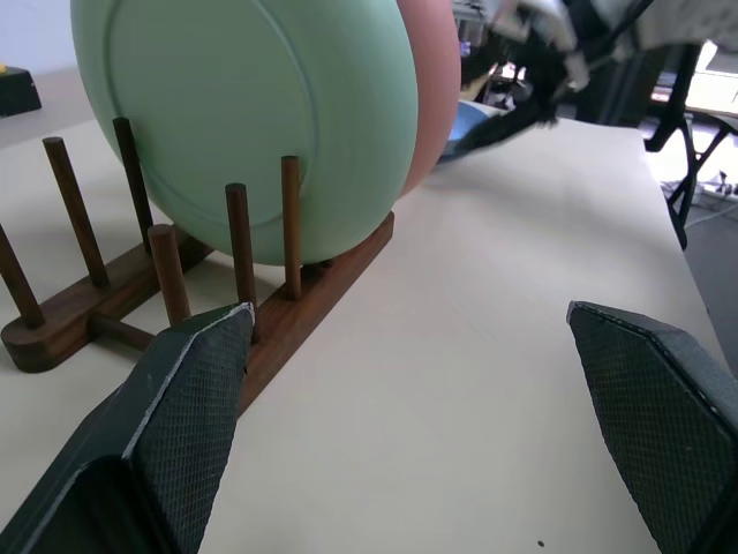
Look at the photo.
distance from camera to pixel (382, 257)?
32.5 centimeters
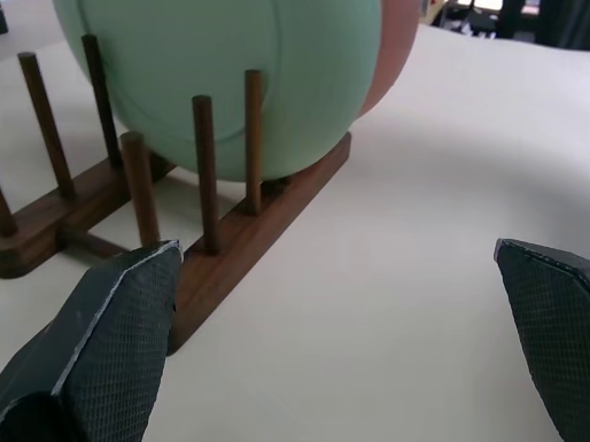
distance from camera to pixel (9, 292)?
22.5 centimeters
